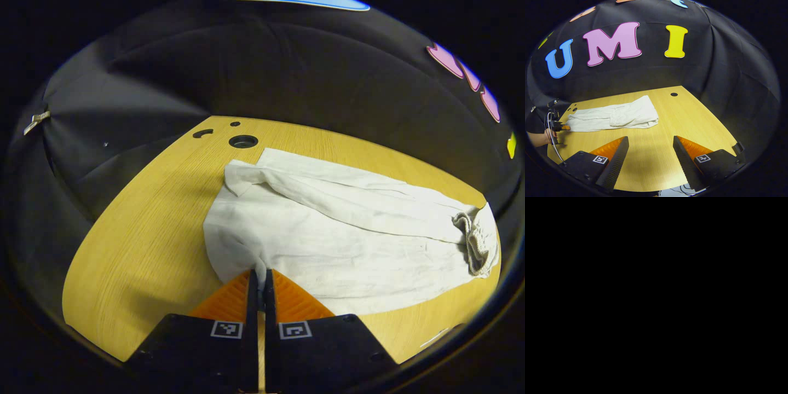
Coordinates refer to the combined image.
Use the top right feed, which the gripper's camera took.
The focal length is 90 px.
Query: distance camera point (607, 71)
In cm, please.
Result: 49.9
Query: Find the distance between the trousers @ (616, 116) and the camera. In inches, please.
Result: 16.2
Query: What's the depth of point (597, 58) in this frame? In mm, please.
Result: 405
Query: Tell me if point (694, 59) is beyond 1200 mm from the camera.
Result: no
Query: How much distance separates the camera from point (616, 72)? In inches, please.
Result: 20.7
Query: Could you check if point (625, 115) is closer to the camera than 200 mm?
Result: no
